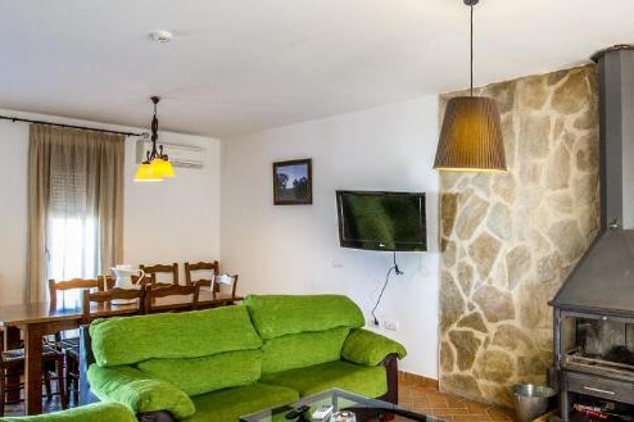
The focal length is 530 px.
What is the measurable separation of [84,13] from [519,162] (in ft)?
9.02

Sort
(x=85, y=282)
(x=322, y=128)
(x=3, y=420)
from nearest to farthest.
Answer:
1. (x=3, y=420)
2. (x=85, y=282)
3. (x=322, y=128)

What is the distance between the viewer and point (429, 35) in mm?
2864

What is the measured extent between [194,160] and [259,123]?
46.1 inches

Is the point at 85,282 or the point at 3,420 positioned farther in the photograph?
the point at 85,282

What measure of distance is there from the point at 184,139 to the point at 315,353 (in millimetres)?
3757

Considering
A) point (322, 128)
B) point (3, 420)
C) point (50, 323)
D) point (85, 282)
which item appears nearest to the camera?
point (3, 420)

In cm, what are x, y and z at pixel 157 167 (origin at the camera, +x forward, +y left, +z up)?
(436, 118, 34)

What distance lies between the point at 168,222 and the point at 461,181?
359 centimetres

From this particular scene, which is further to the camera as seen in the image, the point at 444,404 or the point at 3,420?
the point at 444,404

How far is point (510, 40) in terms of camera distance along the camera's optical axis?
2872 millimetres

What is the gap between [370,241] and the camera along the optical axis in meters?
4.35

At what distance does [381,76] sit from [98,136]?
333 centimetres

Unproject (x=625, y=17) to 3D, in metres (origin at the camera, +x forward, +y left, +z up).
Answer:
(2.44, -1.56, 0.98)

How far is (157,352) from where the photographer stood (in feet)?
9.75

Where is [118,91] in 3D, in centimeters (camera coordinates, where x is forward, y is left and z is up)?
(450, 149, 94)

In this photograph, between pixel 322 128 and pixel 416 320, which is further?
pixel 322 128

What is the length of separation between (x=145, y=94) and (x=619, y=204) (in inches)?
143

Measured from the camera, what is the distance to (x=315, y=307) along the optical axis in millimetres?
3573

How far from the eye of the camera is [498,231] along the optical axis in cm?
372

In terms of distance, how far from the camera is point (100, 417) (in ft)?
7.38

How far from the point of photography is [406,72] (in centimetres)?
360

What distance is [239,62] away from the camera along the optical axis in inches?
140
